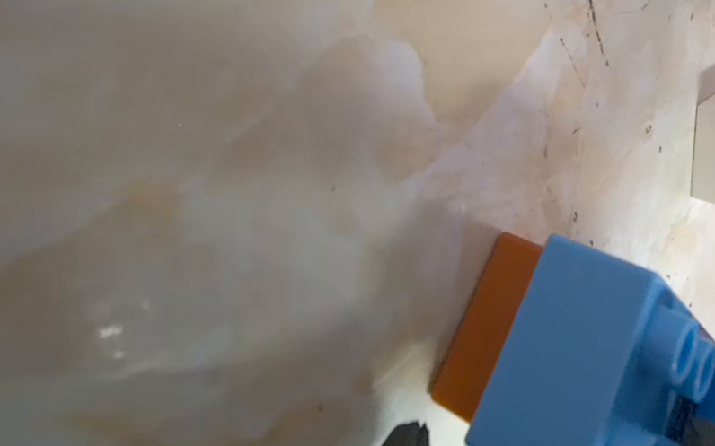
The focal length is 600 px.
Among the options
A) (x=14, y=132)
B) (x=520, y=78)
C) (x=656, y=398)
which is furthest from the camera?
(x=520, y=78)

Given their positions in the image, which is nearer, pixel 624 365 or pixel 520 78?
pixel 624 365

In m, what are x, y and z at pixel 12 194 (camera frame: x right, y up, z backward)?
(-0.030, 0.003, -0.068)

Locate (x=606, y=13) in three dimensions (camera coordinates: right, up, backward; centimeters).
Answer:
(5.5, 4.4, -12.3)

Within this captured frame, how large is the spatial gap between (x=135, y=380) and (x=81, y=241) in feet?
0.057

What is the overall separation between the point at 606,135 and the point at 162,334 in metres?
0.102

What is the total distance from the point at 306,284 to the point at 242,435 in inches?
0.76

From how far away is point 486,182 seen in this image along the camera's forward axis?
11.1 cm

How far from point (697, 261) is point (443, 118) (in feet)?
0.512

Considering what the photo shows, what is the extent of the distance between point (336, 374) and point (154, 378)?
2.7 centimetres

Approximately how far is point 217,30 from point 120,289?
1.10 inches

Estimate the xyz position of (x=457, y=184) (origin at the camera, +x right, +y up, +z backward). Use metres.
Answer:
(0.018, 0.006, -0.107)

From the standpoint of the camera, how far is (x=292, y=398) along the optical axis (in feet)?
0.317

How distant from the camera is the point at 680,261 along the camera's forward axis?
0.192 m

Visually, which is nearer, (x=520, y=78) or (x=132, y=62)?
(x=132, y=62)

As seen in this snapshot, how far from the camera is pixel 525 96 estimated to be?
0.367 feet

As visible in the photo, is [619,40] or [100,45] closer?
[100,45]

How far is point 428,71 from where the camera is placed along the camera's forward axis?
94 millimetres

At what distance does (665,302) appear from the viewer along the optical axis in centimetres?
8.5

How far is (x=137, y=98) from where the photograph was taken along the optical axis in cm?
7.1

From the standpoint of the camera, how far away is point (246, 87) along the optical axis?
0.078 metres

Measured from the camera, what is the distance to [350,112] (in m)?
0.088

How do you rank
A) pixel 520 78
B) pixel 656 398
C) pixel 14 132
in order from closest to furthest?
pixel 14 132 < pixel 656 398 < pixel 520 78
